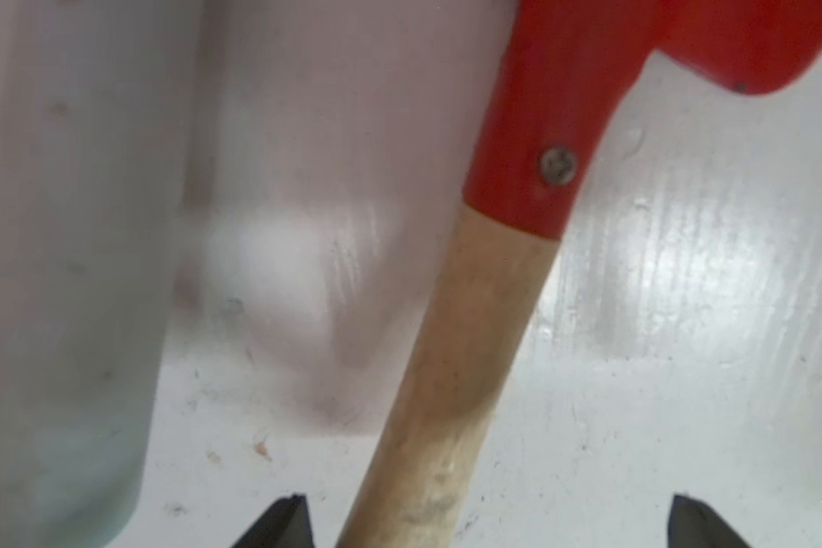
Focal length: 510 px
<question>Seen from the camera, does reaching the wooden handle located at (433, 423) from its right put the hand between the pale handle located at (60, 344) and the wooden handle located at (433, 423)?</question>
<answer>no</answer>
<question>Tapping the pale handle located at (60, 344) on its right edge sends it which way, away from the centre or toward the centre of the image?</question>
<answer>away from the centre</answer>
